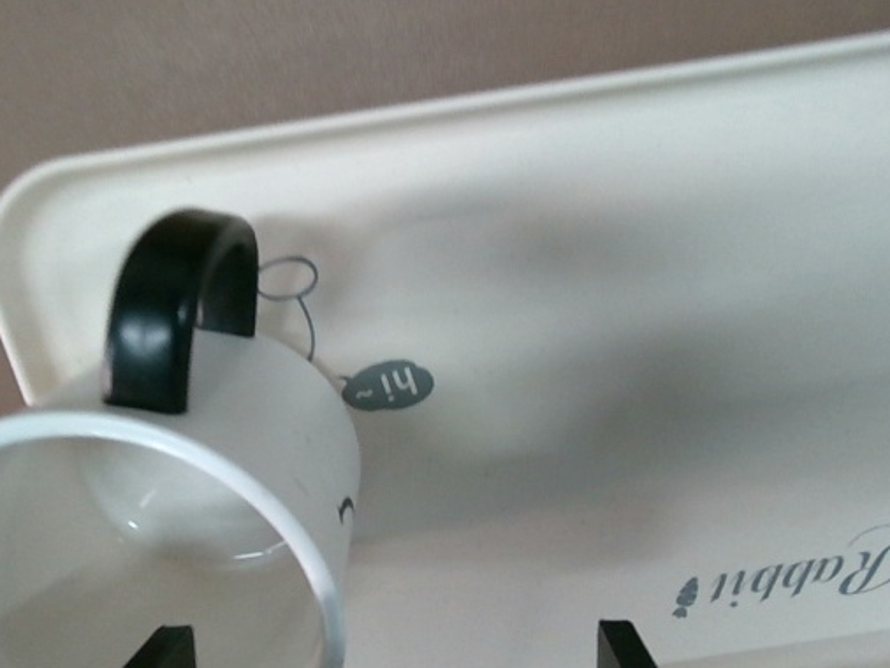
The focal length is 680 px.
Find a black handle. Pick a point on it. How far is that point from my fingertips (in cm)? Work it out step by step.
Where the fingertips would meet: pixel (400, 637), depth ≈ 16.4 cm
Black handle: pixel (178, 303), depth ≈ 13.2 cm
Ahead = object depth − fingertip depth = 13.2 − 16.4 = -3.2 cm
Right of the fingertips ≈ -4.1 cm
Down from the fingertips ≈ -7.7 cm
Straight-line distance = √(ahead² + right² + down²) = √((-3.2)² + (-4.1)² + (-7.7)²) = 9.3 cm
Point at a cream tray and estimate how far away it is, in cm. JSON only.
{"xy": [667, 303], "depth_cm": 21.0}
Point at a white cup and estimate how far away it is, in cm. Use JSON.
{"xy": [141, 531], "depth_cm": 21.1}
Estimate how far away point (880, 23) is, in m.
0.188
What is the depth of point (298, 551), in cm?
13.3
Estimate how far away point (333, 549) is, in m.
0.145
